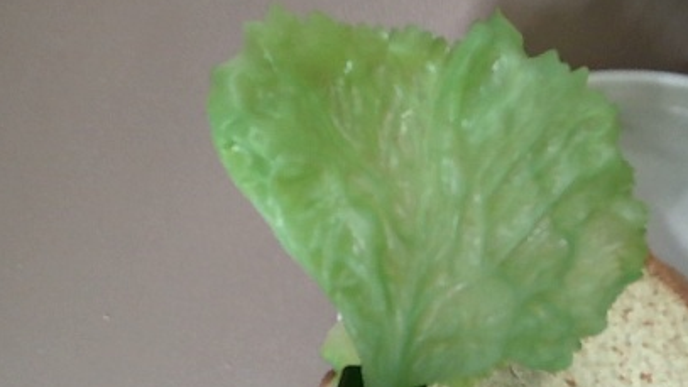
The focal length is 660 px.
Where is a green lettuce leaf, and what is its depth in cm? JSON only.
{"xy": [447, 183], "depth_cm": 14.2}
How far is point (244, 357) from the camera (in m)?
0.30
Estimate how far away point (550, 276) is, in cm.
14.6
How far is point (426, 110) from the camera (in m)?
0.14
